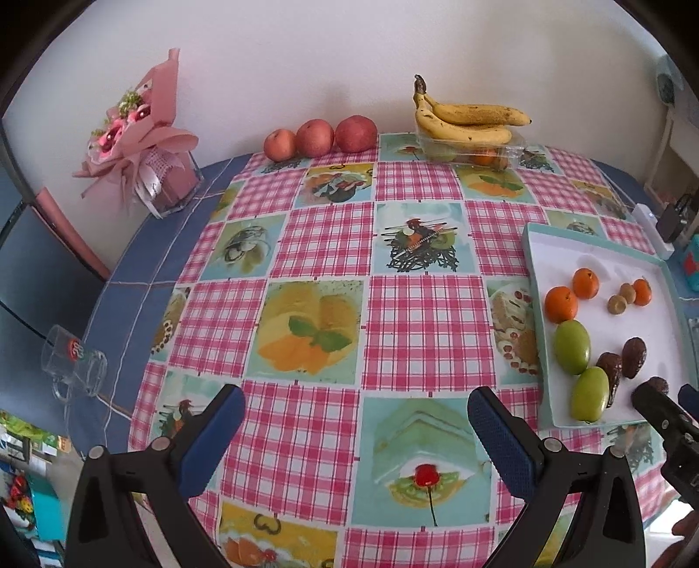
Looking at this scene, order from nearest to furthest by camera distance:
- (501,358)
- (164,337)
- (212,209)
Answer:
1. (501,358)
2. (164,337)
3. (212,209)

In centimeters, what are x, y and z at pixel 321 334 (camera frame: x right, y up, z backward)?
(-3.3, -2.7, -26.9)

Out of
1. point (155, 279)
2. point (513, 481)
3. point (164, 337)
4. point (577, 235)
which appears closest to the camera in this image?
point (513, 481)

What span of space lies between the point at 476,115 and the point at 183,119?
668 mm

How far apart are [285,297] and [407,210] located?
0.194m

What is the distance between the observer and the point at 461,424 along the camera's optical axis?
0.202m

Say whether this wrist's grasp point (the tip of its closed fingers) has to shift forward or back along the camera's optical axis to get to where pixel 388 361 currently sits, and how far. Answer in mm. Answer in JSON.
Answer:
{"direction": "forward", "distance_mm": 113}

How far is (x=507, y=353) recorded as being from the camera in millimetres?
226

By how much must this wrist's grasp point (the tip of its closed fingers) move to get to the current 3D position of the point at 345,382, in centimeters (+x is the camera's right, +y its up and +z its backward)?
(-0.7, -3.4, -10.9)

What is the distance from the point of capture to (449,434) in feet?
0.654

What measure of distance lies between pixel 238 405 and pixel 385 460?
0.152 meters

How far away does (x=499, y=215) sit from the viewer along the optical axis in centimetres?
30.9

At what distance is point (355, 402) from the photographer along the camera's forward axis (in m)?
0.228

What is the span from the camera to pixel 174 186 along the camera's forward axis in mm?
435

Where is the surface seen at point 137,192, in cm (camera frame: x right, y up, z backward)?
(-43.7, 23.1, -37.0)

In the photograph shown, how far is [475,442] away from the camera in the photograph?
0.191m

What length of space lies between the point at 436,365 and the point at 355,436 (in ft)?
0.319

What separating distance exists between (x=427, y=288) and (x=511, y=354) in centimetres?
11.2

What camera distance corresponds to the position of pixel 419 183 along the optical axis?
35.9 cm

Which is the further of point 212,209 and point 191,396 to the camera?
point 212,209

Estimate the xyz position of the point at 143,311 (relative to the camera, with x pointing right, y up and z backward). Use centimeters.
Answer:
(-34.2, -0.7, -33.7)

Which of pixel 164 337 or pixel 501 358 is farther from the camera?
pixel 164 337

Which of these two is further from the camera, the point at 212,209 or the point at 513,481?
the point at 212,209

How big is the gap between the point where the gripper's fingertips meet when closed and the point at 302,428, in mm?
126

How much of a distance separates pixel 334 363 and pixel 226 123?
2.011 feet

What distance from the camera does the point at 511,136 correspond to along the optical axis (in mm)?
331

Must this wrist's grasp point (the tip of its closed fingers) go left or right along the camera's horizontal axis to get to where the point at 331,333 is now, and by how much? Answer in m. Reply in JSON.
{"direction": "left", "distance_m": 0.022}
